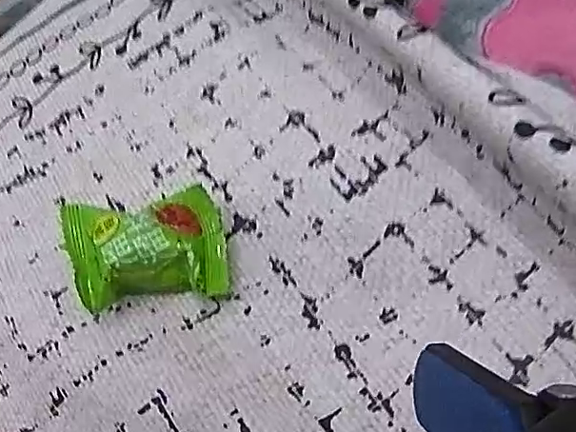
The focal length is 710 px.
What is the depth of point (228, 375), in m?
0.232
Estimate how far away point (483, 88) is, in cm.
19.9
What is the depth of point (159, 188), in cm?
28.8
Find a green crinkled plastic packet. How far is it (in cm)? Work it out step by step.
Position in the image: (170, 246)
Opposite edges: (70, 260), (225, 238)
Size in the image = sqrt((225 - 70)^2 + (260 - 238)^2) = 157 px
Real size ≈ 5.6 cm
Distance = focal length * real size / size in the image = 710 * 5.6 / 157 = 25.3 cm
